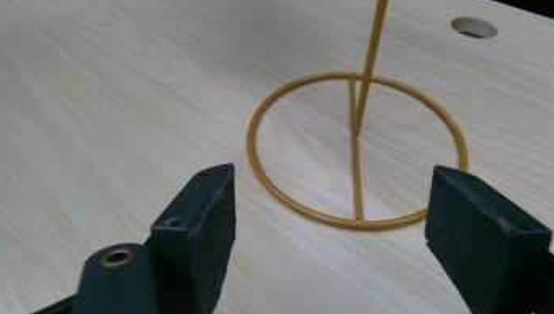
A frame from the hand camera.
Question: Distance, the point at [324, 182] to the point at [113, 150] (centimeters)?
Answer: 15.3 cm or so.

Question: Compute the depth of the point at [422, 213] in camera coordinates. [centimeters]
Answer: The depth is 21.5 cm.

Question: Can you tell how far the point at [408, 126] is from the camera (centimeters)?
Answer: The depth is 27.1 cm.

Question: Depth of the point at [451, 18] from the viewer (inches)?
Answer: It's 15.4 in away.

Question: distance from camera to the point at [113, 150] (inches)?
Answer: Its depth is about 10.2 in.

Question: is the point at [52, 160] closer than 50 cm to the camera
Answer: Yes

